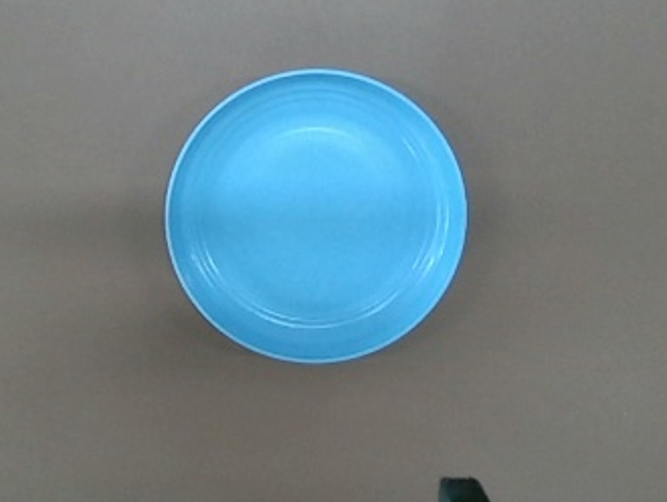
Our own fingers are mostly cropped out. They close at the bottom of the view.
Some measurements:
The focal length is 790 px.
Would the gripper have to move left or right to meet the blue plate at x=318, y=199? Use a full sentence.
For alignment with the blue plate at x=318, y=199, the direction of travel is right.
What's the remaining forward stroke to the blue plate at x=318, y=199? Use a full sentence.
Measured along the approach axis, the fingertips are short of the blue plate at x=318, y=199 by 36.8 cm.
